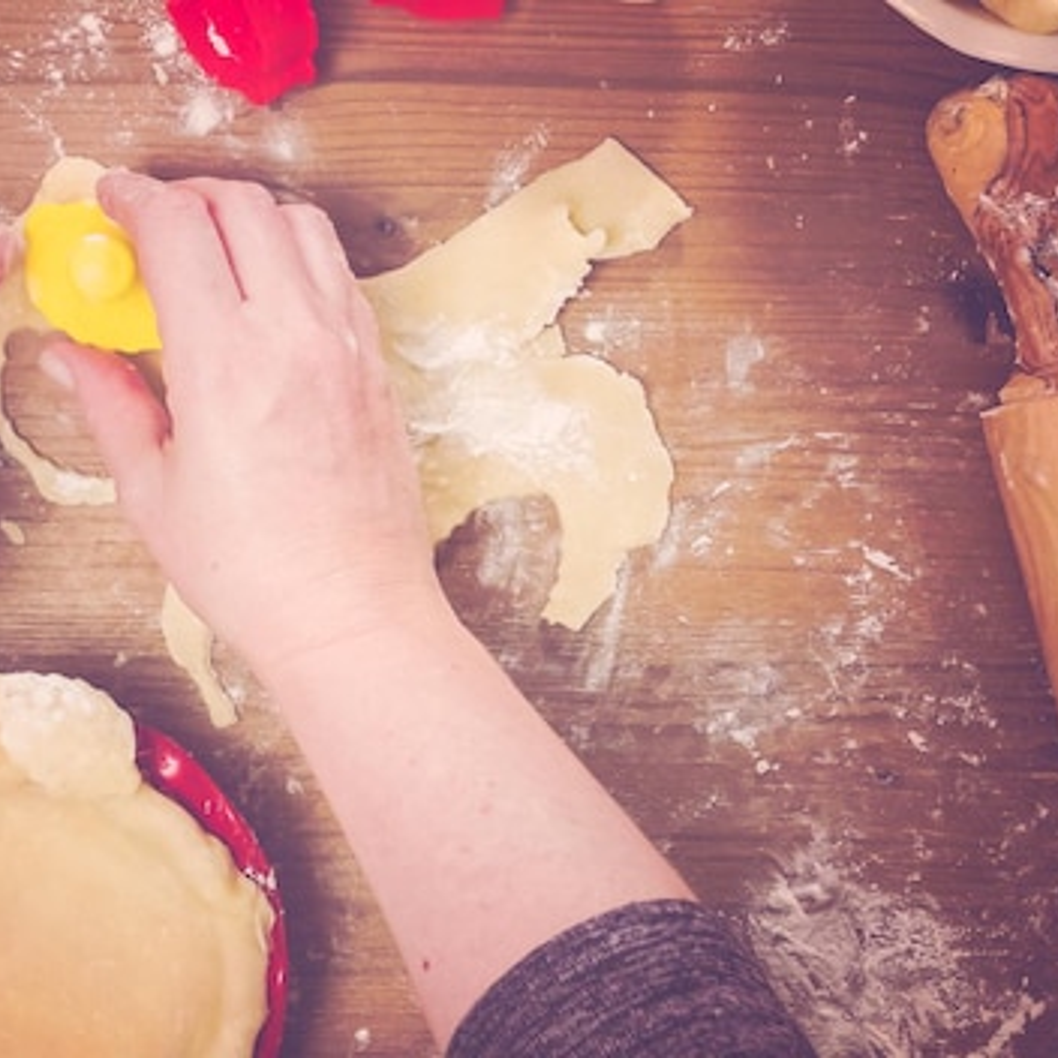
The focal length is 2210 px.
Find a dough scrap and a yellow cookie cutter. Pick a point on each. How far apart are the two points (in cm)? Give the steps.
Dough scrap: pixel (470, 380), depth ≈ 72.5 cm
Yellow cookie cutter: pixel (88, 278), depth ≈ 68.7 cm
Offset across the image ≈ 12.4 cm
Depth offset = 72.5 − 68.7 = 3.8 cm
Total distance = √(offset across the image² + depth offset²) = √(12.4² + 3.8²) = 13.0 cm
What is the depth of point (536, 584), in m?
0.73
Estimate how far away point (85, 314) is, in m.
0.70
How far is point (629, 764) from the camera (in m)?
0.72
